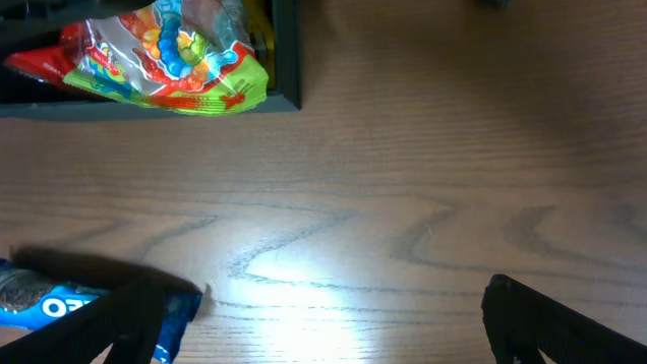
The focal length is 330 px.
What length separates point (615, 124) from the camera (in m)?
0.254

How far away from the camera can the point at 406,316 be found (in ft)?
0.909

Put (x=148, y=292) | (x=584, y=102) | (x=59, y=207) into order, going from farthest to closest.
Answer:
1. (x=59, y=207)
2. (x=584, y=102)
3. (x=148, y=292)

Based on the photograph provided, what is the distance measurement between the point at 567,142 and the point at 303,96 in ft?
0.690

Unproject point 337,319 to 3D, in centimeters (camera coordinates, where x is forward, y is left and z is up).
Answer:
(28.1, -1.2, -11.7)

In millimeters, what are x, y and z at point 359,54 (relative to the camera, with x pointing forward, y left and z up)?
(260, -28, 101)

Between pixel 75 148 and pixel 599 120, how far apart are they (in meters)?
0.428

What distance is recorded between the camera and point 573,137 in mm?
256

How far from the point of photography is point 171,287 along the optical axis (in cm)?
28.6

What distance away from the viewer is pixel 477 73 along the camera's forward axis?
0.842ft

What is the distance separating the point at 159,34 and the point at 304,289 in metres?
0.213

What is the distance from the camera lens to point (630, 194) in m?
0.258

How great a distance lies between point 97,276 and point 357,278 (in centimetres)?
22.9

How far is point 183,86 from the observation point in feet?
0.600

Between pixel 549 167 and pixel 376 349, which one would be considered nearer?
pixel 549 167

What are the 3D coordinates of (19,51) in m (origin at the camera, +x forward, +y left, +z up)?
(0.231, 0.215, 0.093)

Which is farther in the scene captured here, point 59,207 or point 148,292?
point 59,207

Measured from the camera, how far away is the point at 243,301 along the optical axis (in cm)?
28.4

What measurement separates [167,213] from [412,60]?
0.781 ft

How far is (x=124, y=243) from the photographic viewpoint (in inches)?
11.22

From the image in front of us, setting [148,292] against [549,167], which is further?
[549,167]

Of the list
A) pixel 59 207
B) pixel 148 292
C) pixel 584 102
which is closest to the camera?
pixel 148 292

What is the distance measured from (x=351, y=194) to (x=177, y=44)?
163mm
